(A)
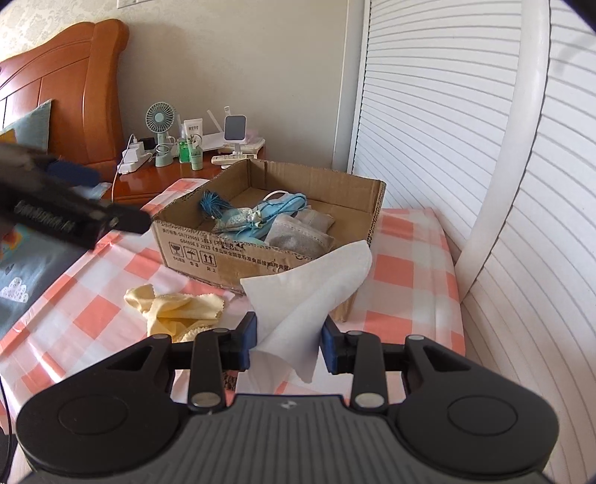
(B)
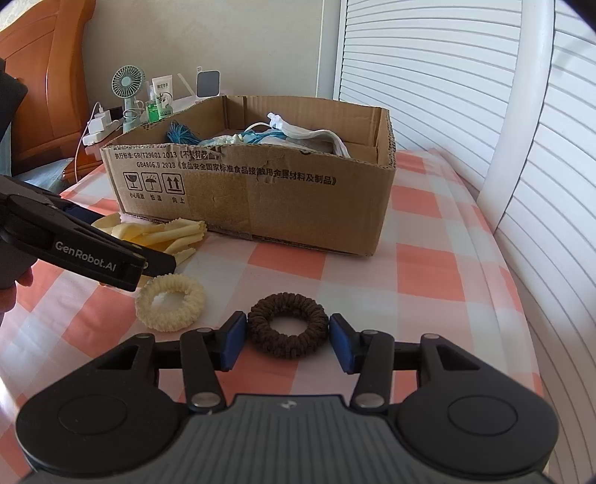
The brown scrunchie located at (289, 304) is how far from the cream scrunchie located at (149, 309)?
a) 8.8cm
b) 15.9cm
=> a
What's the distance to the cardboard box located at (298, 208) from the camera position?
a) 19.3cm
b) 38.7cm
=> a
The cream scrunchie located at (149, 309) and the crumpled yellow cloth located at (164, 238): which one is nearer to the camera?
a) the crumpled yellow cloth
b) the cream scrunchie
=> b
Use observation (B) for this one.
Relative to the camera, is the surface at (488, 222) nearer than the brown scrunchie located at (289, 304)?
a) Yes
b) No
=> b
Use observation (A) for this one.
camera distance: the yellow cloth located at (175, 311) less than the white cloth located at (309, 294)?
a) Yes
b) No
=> b
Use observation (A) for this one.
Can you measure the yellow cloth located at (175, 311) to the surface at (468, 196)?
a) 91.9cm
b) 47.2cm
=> b
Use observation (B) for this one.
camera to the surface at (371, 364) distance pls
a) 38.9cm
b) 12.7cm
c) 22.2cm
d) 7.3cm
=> d
